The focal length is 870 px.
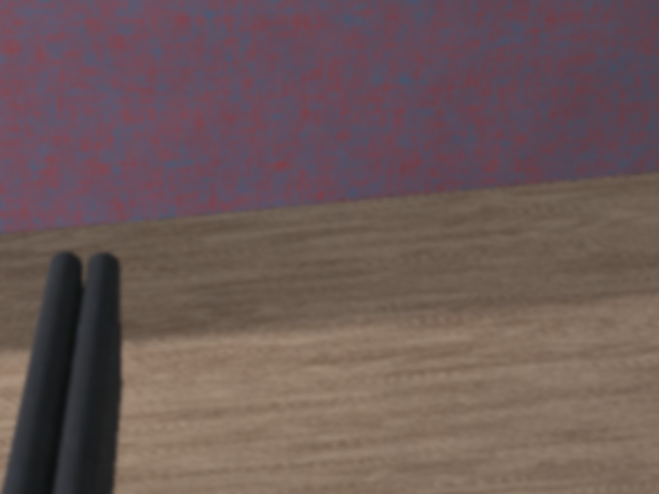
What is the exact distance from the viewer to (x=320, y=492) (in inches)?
76.09

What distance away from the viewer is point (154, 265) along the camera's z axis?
1522mm

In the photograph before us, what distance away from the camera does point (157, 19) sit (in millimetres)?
426

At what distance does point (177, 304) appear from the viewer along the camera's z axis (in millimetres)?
1580

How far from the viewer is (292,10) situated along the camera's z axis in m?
0.44
